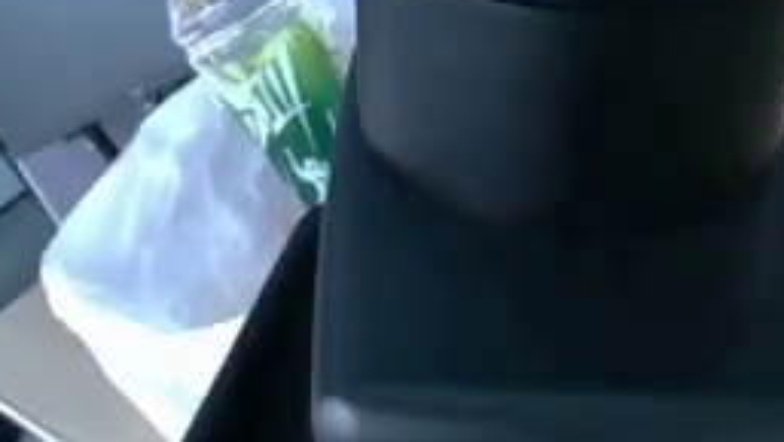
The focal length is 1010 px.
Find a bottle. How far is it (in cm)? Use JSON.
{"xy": [251, 38], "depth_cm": 50.8}
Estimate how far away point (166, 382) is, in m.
0.445
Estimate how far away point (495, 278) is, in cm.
7.1
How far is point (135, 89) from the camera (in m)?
1.100
